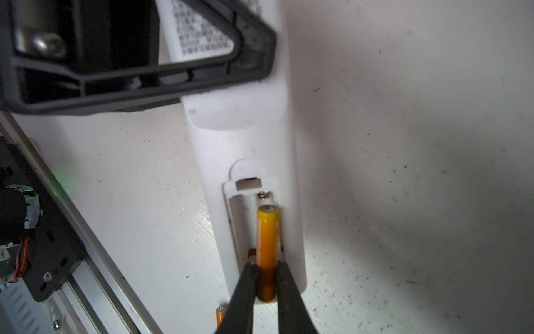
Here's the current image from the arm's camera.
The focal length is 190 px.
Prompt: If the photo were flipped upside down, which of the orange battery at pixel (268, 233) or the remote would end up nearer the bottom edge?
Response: the remote

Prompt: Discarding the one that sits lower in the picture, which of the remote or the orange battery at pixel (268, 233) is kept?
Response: the remote

